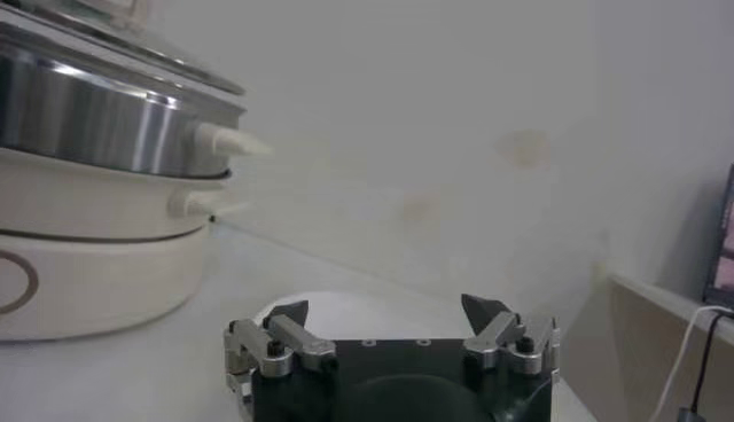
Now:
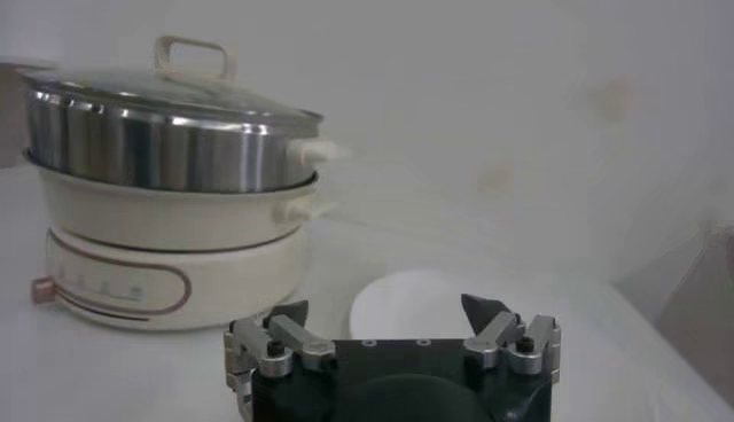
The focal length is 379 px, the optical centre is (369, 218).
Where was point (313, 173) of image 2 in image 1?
[225, 170]
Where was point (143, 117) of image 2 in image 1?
[7, 53]
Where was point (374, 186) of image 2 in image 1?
[294, 202]
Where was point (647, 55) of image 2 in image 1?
[555, 114]
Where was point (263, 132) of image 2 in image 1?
[171, 106]
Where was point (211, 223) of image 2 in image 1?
[86, 202]
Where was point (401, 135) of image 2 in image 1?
[328, 154]
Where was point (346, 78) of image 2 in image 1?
[278, 88]
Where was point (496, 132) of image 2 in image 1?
[421, 163]
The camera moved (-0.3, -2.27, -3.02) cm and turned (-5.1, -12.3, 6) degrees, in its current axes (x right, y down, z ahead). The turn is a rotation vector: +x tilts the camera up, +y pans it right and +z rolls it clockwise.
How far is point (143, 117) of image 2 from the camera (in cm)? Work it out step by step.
In image 1: (7, 53)
Lens distortion: small
Without the rotation = (7, 53) rotated by (5.1, 12.3, -6) degrees = (115, 72)
Parallax in y = 72 - 117 = -45 px
Pixels from centre = 72 - 218 = -146 px
Depth = (focal length * move down - pixels from centre * move ahead) / parallax = (379 * (-2.27) - (-146) * (-3.02)) / (-45) = (-860.33 - 440.92) / (-45) = -1301.25 / (-45) = 28.9 cm
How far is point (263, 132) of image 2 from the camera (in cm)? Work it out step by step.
In image 1: (171, 106)
Lens distortion: small
Without the rotation = (171, 106) rotated by (5.1, 12.3, -6) degrees = (250, 96)
Parallax in y = 96 - 132 = -36 px
Pixels from centre = 96 - 218 = -122 px
Depth = (focal length * move down - pixels from centre * move ahead) / parallax = (379 * (-2.27) - (-122) * (-3.02)) / (-36) = (-860.33 - 368.44) / (-36) = -1228.77 / (-36) = 34.1 cm
